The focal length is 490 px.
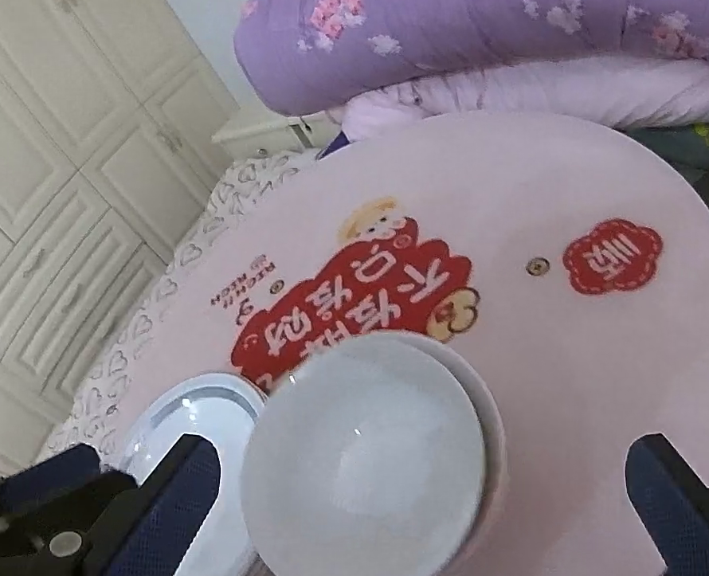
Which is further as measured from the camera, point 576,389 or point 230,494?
point 230,494

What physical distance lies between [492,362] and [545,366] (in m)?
0.04

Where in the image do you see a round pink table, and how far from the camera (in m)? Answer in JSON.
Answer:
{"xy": [629, 395], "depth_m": 0.238}

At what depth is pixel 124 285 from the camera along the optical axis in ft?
6.08

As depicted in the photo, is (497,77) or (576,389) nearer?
(576,389)

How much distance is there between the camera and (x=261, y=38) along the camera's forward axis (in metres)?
0.81

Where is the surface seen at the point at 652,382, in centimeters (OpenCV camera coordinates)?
(16.5, 5.4, 23.4)

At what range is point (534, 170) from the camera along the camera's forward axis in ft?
1.32

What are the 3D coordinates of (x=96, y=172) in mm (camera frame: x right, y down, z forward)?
(-1029, -450, 1714)

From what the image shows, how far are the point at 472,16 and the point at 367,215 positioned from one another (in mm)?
324

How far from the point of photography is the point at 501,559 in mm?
219

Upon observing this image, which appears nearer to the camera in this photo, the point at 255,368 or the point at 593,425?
the point at 593,425

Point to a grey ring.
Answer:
(199, 411)

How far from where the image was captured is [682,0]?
388 mm

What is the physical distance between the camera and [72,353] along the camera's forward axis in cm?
170.6

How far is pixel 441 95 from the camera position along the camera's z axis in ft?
2.51

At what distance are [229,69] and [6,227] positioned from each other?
113.8cm

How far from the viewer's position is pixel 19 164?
4.876 ft

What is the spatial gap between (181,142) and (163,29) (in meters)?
0.52
